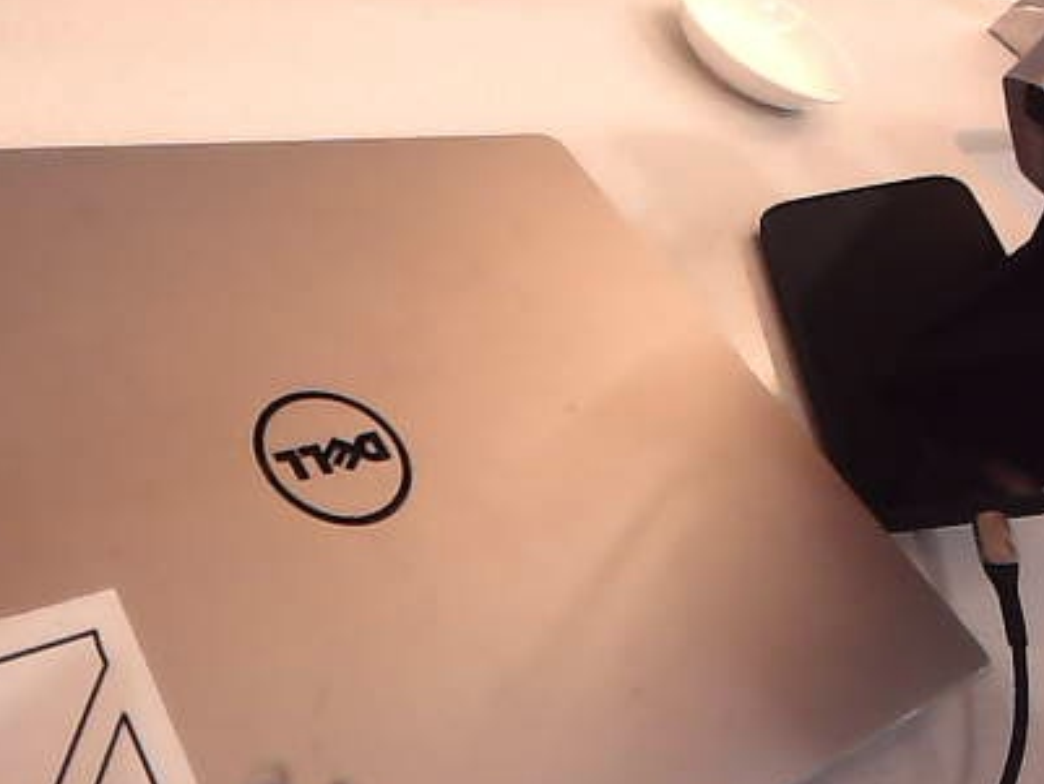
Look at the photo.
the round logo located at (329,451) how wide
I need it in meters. 0.040 meters.
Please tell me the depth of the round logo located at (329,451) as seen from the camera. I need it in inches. 11.2 inches.
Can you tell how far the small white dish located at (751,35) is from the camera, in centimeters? 61.4 centimeters.
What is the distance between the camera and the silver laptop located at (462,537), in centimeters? 28.4 centimeters.
